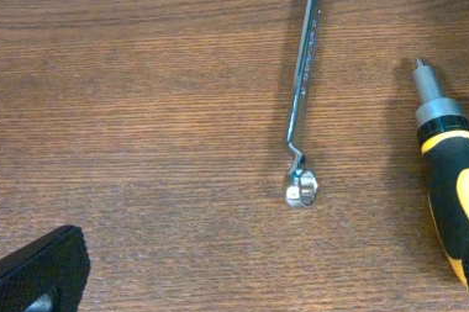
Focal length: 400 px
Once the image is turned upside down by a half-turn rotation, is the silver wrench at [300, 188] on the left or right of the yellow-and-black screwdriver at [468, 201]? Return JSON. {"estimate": "right"}
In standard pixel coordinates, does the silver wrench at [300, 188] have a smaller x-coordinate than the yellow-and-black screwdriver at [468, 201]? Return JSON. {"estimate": "yes"}
